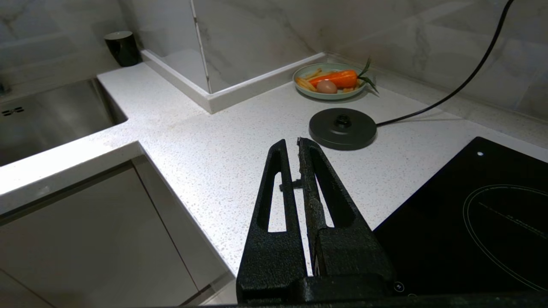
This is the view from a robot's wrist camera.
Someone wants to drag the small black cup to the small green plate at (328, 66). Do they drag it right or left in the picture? Right
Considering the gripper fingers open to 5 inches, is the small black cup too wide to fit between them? No
